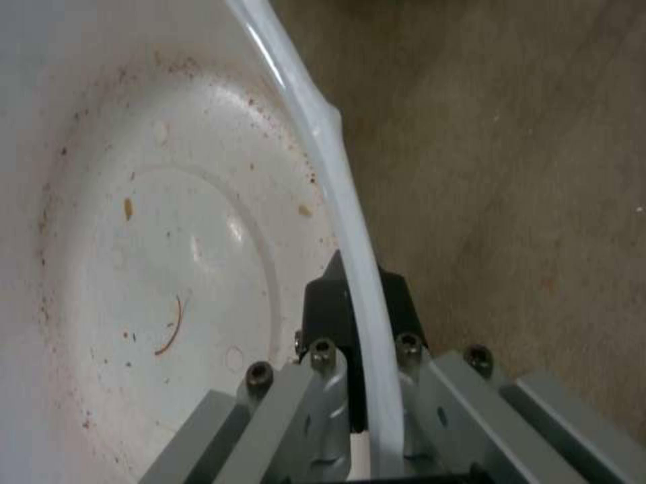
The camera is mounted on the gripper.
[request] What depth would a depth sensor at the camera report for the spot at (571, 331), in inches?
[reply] Maybe 22.8 inches.
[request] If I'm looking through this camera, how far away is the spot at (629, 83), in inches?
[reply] 21.2 inches, roughly.
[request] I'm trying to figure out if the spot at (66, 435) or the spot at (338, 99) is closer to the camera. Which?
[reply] The closer one is the spot at (66, 435).
